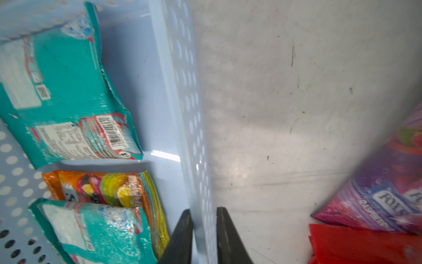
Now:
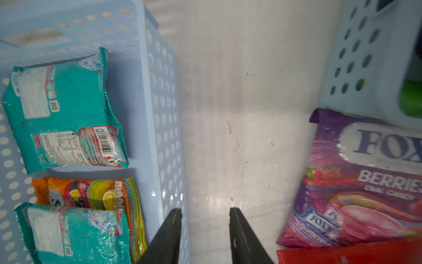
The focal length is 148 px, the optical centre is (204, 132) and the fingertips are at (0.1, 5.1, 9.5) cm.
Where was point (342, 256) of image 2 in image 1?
[408, 246]
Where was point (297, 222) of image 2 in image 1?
[355, 198]
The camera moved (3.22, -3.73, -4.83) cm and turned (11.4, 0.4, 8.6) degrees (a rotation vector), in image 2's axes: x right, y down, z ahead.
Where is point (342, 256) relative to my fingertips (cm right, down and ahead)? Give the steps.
In image 1: (408, 246)
Lens distortion: small
With the camera's turn undone = (408, 246) rotated by (-11.4, -0.4, -8.6) degrees = (460, 260)
Shift in x = 460 - 342 = 118 px
Pixels from centre = 460 - 204 = 256 px
Depth = (focal length * move right - pixels from centre * move ahead) / shift = (148 * 3.22 - 256 * (-4.83)) / 118 = (476.56 - (-1236.48)) / 118 = 1713.04 / 118 = 14.5 cm
Right of the camera ≈ 13.6 cm
Down from the camera ≈ 11.4 cm
Offset = (right, down, depth) - fingertips = (13.6, 11.4, 14.5) - (0.1, 5.1, 9.5) = (13.5, 6.3, 5.0) cm
Would the fingertips close on that exact spot? no
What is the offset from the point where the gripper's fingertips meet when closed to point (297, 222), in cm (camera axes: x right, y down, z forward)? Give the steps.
In image 1: (355, 198)
Lens distortion: small
With the camera's turn undone = (355, 198) rotated by (-11.4, -0.4, -8.6) degrees = (379, 209)
Shift in x = 379 - 297 = 82 px
Pixels from centre = 379 - 204 = 175 px
Depth = (focal length * move right - pixels from centre * move ahead) / shift = (148 * 3.22 - 175 * (-4.83)) / 82 = (476.56 - (-845.25)) / 82 = 1321.81 / 82 = 16.1 cm
Right of the camera ≈ 10.1 cm
Down from the camera ≈ 9.2 cm
Offset = (right, down, depth) - fingertips = (10.1, 9.2, 16.1) - (0.1, 5.1, 9.5) = (10.0, 4.1, 6.6) cm
Would the fingertips close on that exact spot? no
